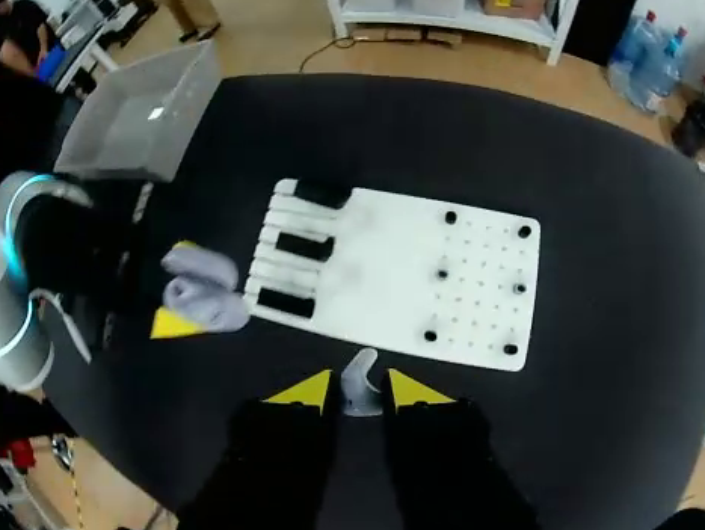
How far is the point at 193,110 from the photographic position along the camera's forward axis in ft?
1.323

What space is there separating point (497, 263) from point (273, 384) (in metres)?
0.258

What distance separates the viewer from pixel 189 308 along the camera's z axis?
0.537 feet

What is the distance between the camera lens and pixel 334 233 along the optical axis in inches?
13.02

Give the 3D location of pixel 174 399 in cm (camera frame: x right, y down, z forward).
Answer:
(-22.3, 16.7, 32.7)

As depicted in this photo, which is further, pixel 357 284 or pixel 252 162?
pixel 252 162

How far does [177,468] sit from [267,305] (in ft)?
0.886

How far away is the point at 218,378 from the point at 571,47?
2013 mm

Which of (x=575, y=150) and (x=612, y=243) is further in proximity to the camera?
(x=575, y=150)

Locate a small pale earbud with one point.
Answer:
(360,379)

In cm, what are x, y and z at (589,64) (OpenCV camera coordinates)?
(129.3, -111.6, 113.1)

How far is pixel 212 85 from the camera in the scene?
0.425 m

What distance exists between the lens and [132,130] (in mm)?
467

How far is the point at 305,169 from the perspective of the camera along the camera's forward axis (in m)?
0.363

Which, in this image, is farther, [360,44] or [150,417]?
[360,44]

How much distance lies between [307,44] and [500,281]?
1.755 m

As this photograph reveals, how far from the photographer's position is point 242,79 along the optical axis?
435 mm

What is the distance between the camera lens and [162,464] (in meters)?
0.311
